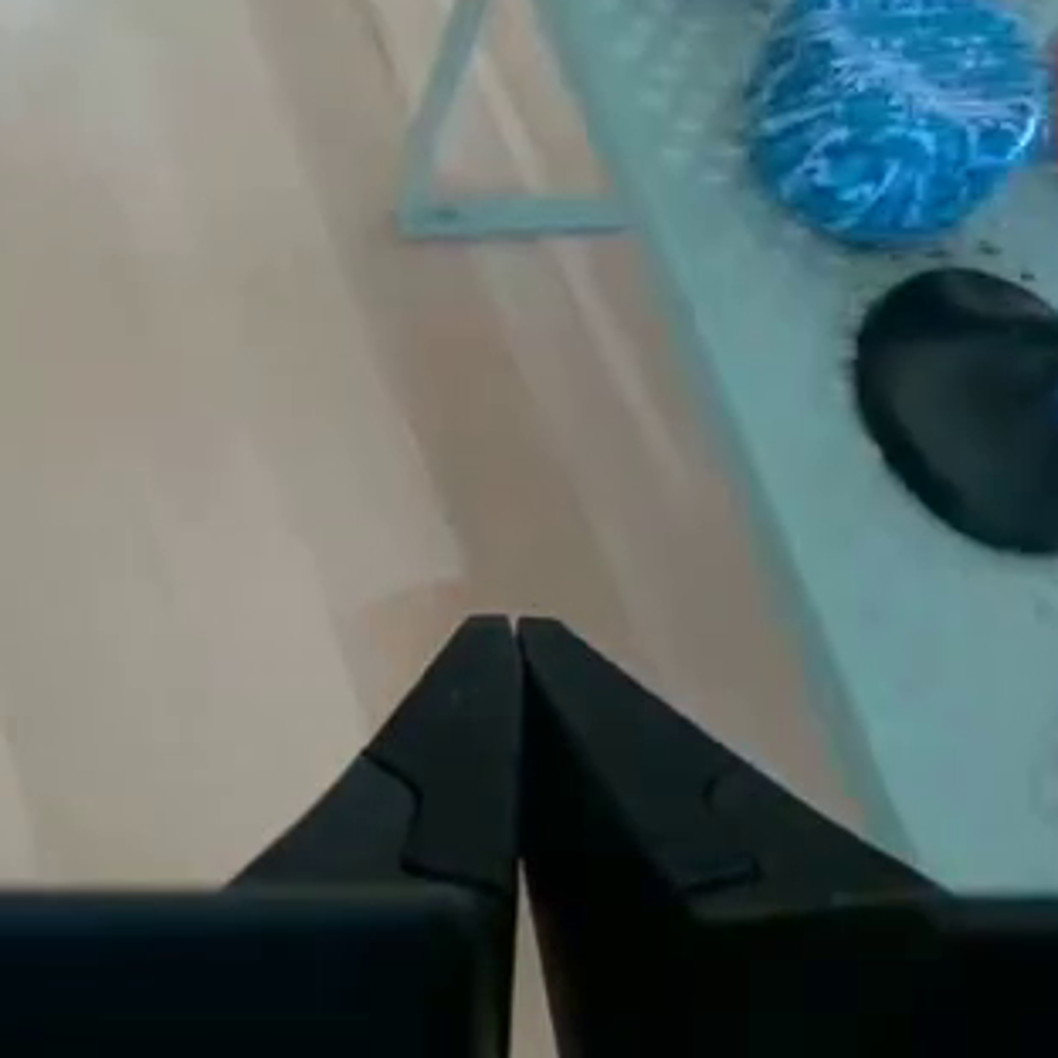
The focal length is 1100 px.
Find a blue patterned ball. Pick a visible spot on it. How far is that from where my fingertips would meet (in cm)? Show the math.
Where the fingertips would meet: at (525, 666), depth ≈ 10.9 cm
Blue patterned ball: at (903, 76), depth ≈ 22.7 cm
Forward = object depth - fingertip depth = 22.7 - 10.9 = 11.8 cm
Right of the fingertips ≈ 9.0 cm
Down from the fingertips ≈ -10.2 cm
Total distance = √(forward² + right² + down²) = √(11.8² + 9.0² + (-10.2)²) = 18.0 cm
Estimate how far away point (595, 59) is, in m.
0.26
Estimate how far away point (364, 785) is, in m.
0.07
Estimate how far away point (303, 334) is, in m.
0.36
